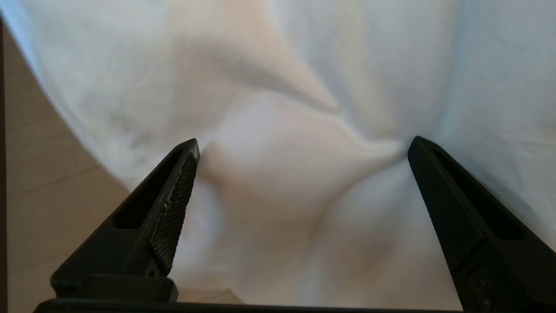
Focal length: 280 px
In the real scene, the spot at 88,200 and the spot at 14,67 are separated by 506 millimetres, point to point.
From where the picture was taken, the spot at 88,200 is about 697 millimetres away.
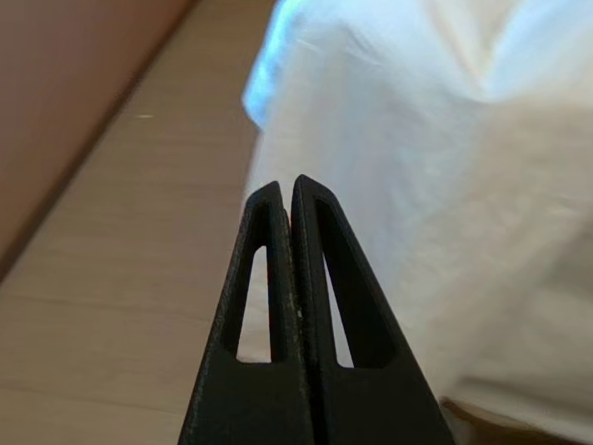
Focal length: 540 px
In the real scene, the spot at 529,242 and the spot at 117,174 are separated by 1149 millimetres, point to point.
From where the picture was taken, the spot at 117,174 is about 1310 millimetres away.
